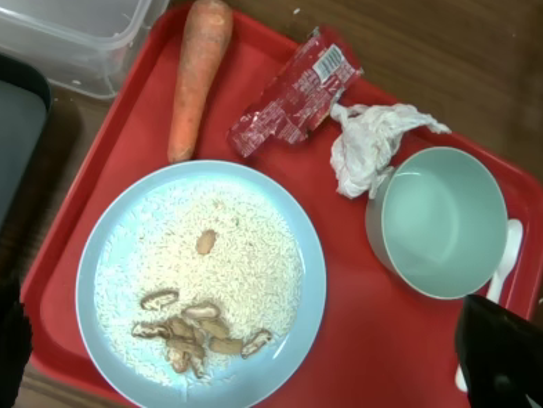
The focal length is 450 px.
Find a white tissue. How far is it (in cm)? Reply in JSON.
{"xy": [375, 125], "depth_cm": 36.6}
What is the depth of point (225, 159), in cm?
36.1
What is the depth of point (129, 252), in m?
0.328
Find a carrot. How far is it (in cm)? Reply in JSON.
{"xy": [209, 18], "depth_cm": 33.0}
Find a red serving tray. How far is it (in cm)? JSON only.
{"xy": [382, 360], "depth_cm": 37.7}
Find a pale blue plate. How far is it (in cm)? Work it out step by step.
Pixel: (256, 375)
Edges: (76, 284), (325, 284)
Size in pixels = 325 − 76 = 249 px
Actual size ≈ 18.7 cm
Distance from the camera = focal length × actual size / size in pixels = 450 × 18.7 / 249 = 33.8 cm
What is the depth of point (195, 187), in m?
0.344
